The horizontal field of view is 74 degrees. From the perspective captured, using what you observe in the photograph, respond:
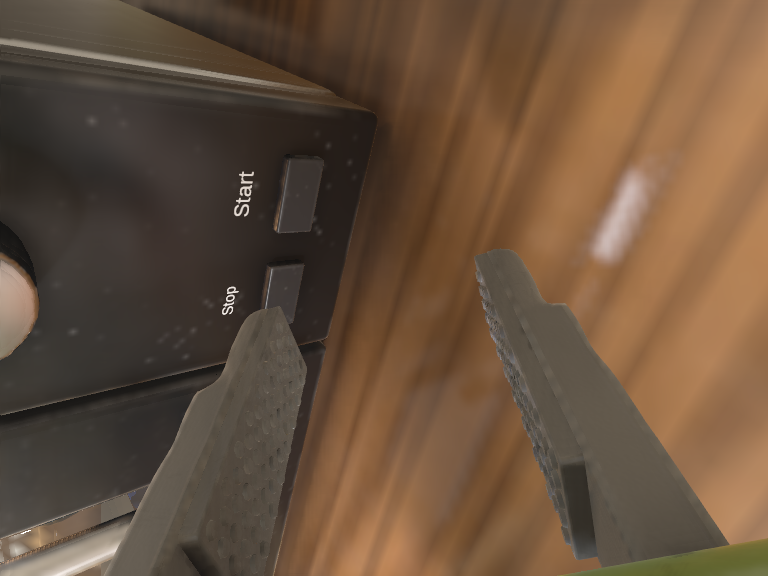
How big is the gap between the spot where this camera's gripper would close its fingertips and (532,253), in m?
0.063

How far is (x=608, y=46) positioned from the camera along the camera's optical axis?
0.151 m

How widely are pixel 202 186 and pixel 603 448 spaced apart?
0.484 feet

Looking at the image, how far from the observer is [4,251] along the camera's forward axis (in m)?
0.125

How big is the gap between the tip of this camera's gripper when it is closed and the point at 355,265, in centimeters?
10.8

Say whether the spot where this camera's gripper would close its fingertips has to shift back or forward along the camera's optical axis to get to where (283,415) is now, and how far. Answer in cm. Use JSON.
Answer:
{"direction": "back", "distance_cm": 2.9}

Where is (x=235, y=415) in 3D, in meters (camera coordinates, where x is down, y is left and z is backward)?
(0.025, 0.029, -0.098)

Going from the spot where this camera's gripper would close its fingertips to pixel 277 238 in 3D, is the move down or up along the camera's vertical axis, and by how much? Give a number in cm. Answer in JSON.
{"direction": "up", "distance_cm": 2.3}

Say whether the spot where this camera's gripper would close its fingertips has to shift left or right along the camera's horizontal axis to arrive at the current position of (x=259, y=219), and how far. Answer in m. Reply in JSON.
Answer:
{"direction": "left", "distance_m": 0.047}

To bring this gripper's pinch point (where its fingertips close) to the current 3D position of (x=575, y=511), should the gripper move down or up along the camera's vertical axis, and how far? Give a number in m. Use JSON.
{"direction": "down", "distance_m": 0.029}

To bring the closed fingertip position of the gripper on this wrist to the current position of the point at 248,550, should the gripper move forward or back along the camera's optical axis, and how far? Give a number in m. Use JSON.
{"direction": "back", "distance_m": 0.060}

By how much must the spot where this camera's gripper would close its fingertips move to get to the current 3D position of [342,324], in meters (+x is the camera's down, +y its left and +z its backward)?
(0.016, 0.022, -0.121)

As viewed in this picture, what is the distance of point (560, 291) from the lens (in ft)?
0.565

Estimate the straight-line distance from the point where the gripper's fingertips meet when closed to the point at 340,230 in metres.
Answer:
0.081

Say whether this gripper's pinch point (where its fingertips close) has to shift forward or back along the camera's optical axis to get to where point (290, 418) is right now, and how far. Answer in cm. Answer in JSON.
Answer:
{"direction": "back", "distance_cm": 2.4}

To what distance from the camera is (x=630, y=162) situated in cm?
15.0

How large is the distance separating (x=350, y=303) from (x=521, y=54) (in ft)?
0.456

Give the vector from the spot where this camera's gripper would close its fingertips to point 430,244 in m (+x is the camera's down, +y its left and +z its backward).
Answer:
(-0.021, -0.019, -0.067)

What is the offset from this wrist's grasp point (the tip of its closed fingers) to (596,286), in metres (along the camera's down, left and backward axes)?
(-0.004, -0.068, -0.016)

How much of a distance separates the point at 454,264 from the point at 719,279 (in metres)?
0.092
